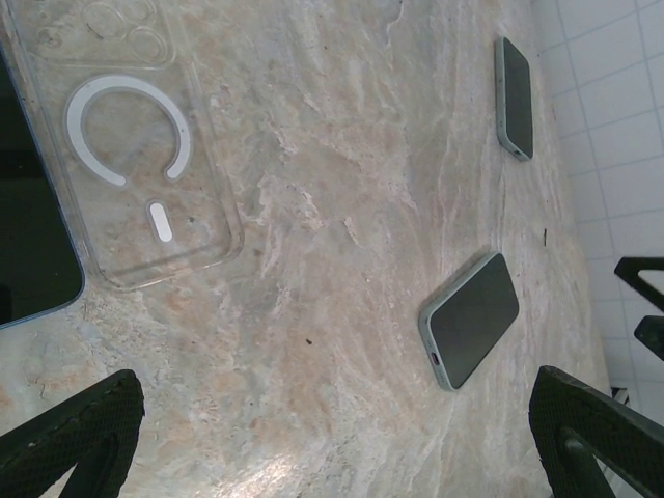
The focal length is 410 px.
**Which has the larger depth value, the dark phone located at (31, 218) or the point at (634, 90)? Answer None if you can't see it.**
the point at (634, 90)

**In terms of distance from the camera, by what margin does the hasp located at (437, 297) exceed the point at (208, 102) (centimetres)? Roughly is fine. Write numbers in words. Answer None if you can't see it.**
None

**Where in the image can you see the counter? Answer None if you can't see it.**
(311, 259)

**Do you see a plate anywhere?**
nope

